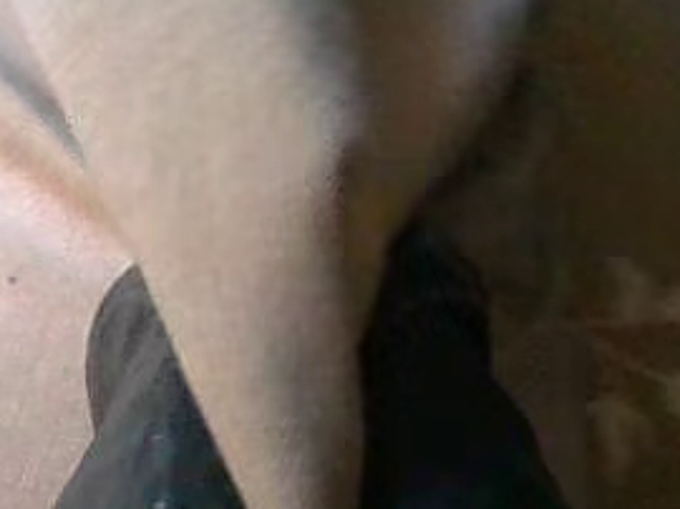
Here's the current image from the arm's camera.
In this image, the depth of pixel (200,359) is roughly 59 mm.
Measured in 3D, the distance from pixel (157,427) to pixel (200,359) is 5 mm.
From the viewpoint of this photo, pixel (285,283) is 60 mm away.
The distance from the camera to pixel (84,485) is 58 mm.
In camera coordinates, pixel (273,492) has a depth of 56 mm.
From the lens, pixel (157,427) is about 57 mm away.
